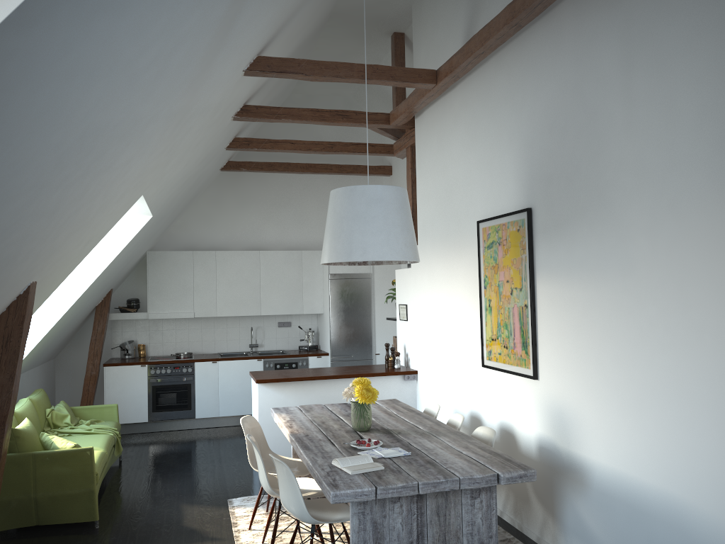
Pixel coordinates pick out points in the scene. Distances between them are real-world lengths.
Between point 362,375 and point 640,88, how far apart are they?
4.00m

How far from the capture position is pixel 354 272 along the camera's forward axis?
8843mm

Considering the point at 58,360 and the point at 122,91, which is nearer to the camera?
the point at 122,91

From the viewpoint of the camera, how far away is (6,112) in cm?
202

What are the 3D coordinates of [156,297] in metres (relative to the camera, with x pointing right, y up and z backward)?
(-2.75, -0.34, -8.41)

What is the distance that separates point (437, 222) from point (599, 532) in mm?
3151

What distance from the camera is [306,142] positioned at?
769 centimetres

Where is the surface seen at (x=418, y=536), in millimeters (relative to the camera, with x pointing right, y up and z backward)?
(299, -1424, -3382)

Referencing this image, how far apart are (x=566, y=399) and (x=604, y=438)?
406 mm

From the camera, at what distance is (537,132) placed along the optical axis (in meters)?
4.27

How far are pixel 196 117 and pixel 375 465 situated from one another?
2.87 metres

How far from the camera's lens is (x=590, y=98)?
3700 mm

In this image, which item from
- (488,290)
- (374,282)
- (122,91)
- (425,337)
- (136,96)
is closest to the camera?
(122,91)

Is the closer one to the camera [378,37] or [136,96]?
[136,96]

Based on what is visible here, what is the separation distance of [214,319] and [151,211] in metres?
3.10

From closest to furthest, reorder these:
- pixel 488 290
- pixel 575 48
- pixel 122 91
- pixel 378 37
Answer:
pixel 122 91 < pixel 575 48 < pixel 488 290 < pixel 378 37

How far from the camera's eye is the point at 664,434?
3154 millimetres

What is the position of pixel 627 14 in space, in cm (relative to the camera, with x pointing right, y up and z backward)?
(143, 138, -338)

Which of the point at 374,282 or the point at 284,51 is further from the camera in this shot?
the point at 374,282

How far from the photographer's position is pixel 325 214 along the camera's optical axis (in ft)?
31.3

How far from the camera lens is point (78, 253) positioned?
4.66m

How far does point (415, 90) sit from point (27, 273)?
3.64m

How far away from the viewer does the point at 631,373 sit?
339 cm
